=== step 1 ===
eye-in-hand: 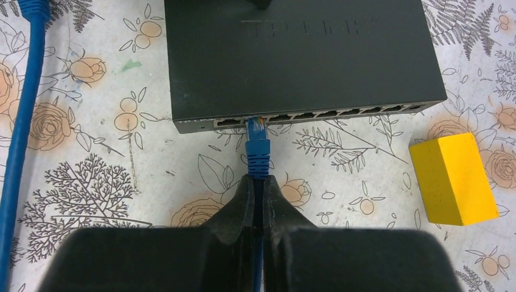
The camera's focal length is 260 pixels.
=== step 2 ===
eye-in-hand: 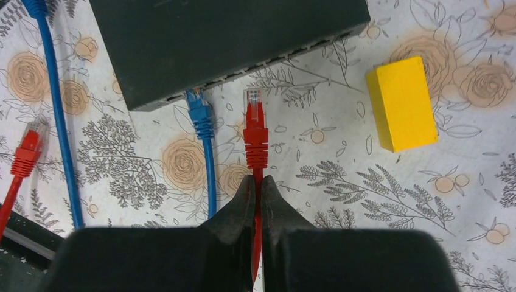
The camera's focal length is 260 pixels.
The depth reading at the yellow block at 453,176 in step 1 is 146 mm.
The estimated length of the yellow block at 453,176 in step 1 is 50 mm.
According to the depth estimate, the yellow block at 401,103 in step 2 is 148 mm from the camera.
